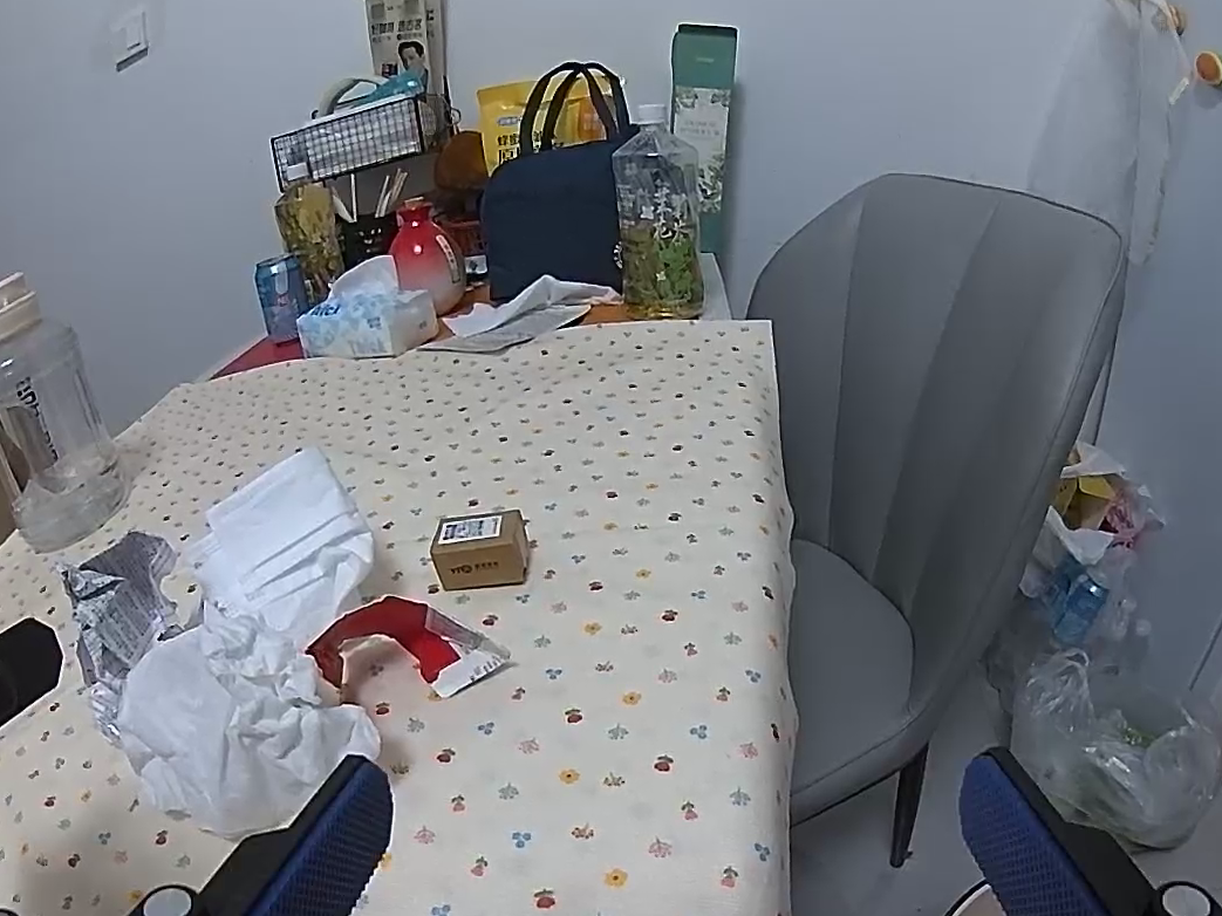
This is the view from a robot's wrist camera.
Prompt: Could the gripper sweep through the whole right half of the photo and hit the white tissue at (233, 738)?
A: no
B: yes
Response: A

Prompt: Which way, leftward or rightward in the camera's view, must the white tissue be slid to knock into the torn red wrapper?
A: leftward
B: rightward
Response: B

